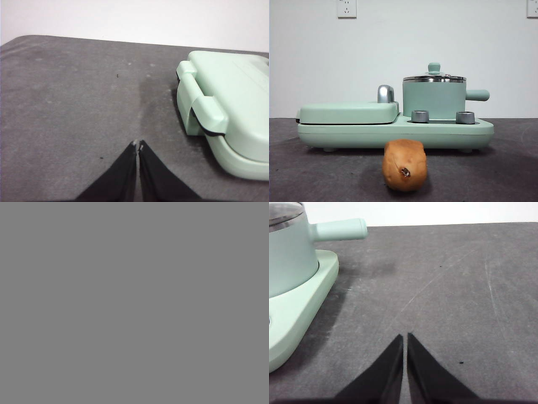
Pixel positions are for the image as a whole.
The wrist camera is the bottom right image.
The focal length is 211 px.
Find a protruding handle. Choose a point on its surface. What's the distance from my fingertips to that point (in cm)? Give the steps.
Where the fingertips would meet: pixel (405, 341), depth: about 12.3 cm
Protruding handle: pixel (339, 229), depth: about 31.6 cm
Forward = object depth - fingertip depth = 31.6 - 12.3 = 19.3 cm
Right of the fingertips: about -9.6 cm
Down from the fingertips: about -12.0 cm
Straight-line distance = sqrt(forward^2 + right^2 + down^2) = sqrt(19.3^2 + (-9.6)^2 + (-12.0)^2) = 24.7 cm
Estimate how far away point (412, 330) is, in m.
0.293
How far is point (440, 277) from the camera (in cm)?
41.3
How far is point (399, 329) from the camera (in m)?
0.295
